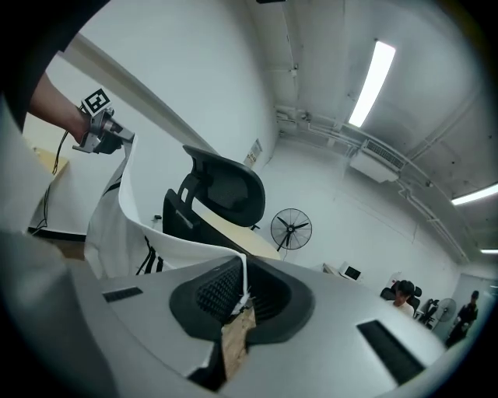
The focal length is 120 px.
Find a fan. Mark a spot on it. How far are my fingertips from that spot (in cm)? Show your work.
Where the fingertips would meet: pixel (241, 253), depth: about 10.7 cm
Fan: pixel (291, 225), depth: about 216.5 cm
Ahead = object depth - fingertip depth = 216.5 - 10.7 = 205.8 cm
Right of the fingertips: about 83.3 cm
Down from the fingertips: about 47.4 cm
Total distance = sqrt(ahead^2 + right^2 + down^2) = sqrt(205.8^2 + 83.3^2 + 47.4^2) = 227.0 cm
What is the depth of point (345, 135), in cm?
181.6
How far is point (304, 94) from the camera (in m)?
1.640
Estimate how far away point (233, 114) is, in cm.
134.0
